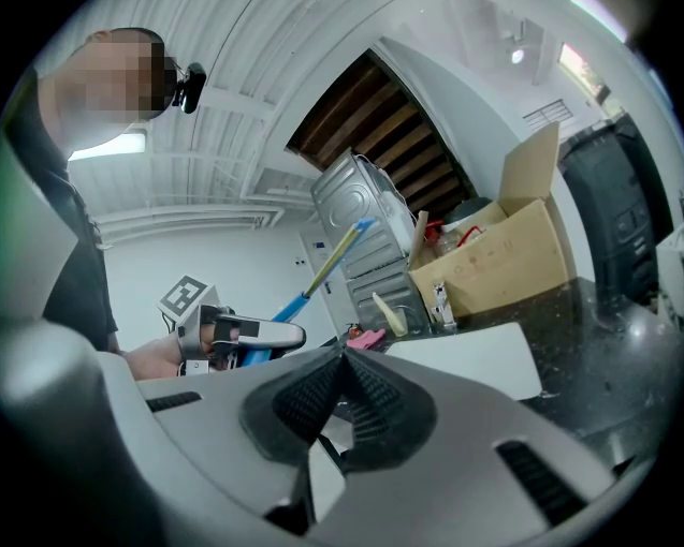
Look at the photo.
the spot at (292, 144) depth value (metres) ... 1.5
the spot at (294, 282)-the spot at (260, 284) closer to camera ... spot at (260, 284)
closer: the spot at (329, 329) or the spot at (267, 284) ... spot at (267, 284)
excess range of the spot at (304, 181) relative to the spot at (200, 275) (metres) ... 0.6
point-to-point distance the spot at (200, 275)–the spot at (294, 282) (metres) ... 1.3
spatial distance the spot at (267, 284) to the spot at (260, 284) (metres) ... 0.1
